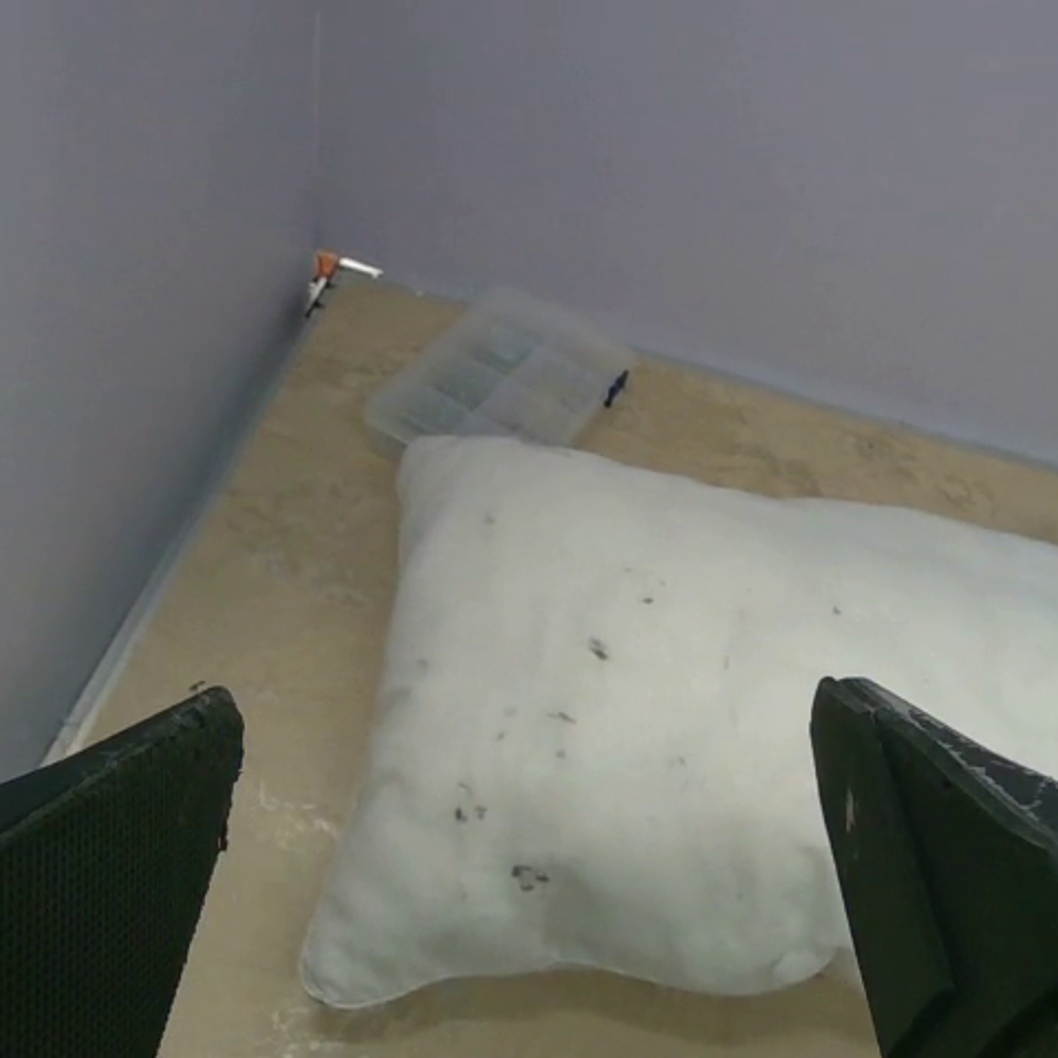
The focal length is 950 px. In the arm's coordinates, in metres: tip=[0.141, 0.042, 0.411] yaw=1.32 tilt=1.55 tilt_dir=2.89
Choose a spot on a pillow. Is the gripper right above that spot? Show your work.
Pillow: at (525, 702)
Going straight down, the gripper lands: below the image
Offset right in the image ≈ 0.031 m
Offset up in the image ≈ 0.156 m
Image right, in the arm's axes = (cos(yaw), sin(yaw)) = (cos(1.32), sin(1.32)) = (0.248, 0.969)
Image up, in the arm's axes = (-sin(yaw), cos(yaw)) = (-0.969, 0.248)
Move = offset right × image right + offset up × image up = 0.031 × (0.248, 0.969) + 0.156 × (-0.969, 0.248) = (-0.143, 0.069) m
New position = tip + move = (0.141, 0.042) + (-0.143, 0.069) = (-0.002, 0.111) m
Distance to move = √((-0.143)² + 0.069²) = 0.159 m
Lined up (within 0.02 m)? 0.159 ≥ 0.02, so no
